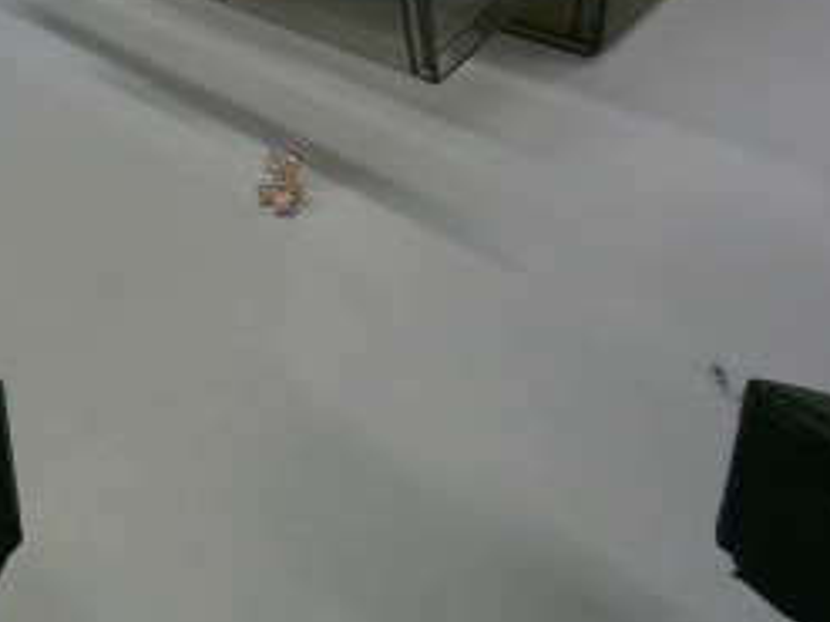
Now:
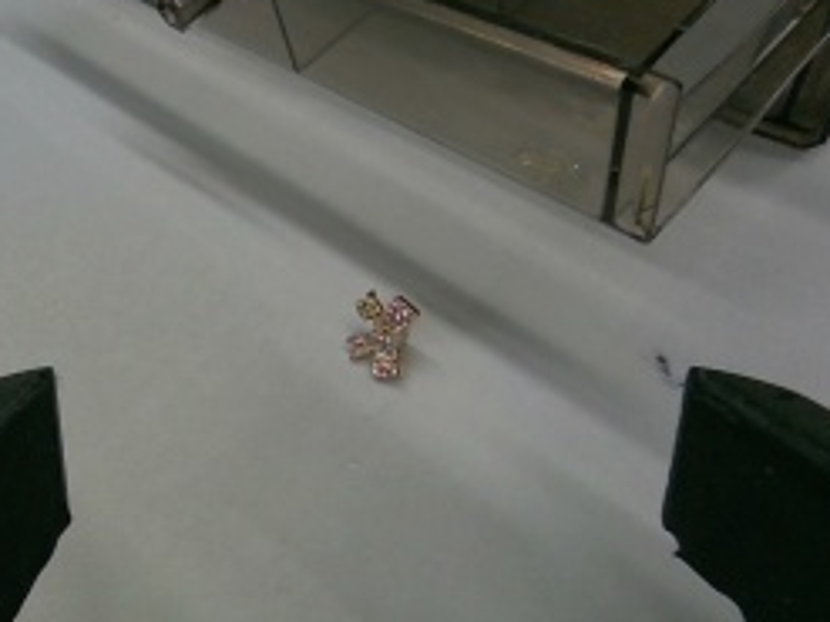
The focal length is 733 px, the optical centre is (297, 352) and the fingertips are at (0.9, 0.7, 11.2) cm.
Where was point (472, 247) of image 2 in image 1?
[352, 130]
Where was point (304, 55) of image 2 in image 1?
out of view
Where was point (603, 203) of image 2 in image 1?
[408, 60]
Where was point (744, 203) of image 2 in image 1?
[545, 92]
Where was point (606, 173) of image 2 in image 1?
[404, 34]
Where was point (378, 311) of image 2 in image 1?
[277, 164]
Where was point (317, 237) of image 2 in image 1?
[240, 129]
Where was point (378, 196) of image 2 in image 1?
[287, 102]
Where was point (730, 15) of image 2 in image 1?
out of view
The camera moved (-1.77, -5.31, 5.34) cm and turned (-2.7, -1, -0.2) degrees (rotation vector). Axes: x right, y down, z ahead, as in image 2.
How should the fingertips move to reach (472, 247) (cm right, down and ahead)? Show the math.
In image 1: (352, 130)
Lens distortion: small
Corrected for the turn = (352, 130) rotated by (2.7, 1, 0.2) degrees = (367, 92)
Disparity in y = 92 - 247 = -155 px
Pixels from centre = 92 - 352 = -260 px
Depth = (focal length * move down - pixels from centre * move ahead) / disparity = (733 * (-5.31) - (-260) * 5.34) / (-155) = (-3892.23 - (-1388.4)) / (-155) = -2503.83 / (-155) = 16.2 cm
Right of the camera = (x - centre x) * depth / focal length = (472 - 297) * 16.2 / 733 = 3.9 cm
Down from the camera = (y - centre y) * depth / focal length = (247 - 352) * 16.2 / 733 = -2.3 cm
From the fingertips = (right, down, depth) - fingertips = (3.9, -2.3, 16.2) - (0.9, 0.7, 11.2) = (3.0, -3.0, 5.0) cm
If I closed now, would that point be between the fingertips? no
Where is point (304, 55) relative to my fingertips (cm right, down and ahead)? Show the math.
In image 1: out of view, so can't triangulate
Estimated depth ~ 14.4 cm
Right of the camera = (x - centre x) * depth / focal length = (304 - 297) * 14.4 / 733 = 0.1 cm
Down from the camera = (y - centre y) * depth / focal length = (55 - 352) * 14.4 / 733 = -5.8 cm
From the fingertips = (right, down, depth) - fingertips = (0.1, -5.8, 14.4) - (0.9, 0.7, 11.2) = (-0.8, -6.5, 3.2) cm
If I closed now, would that point be between the fingertips? no
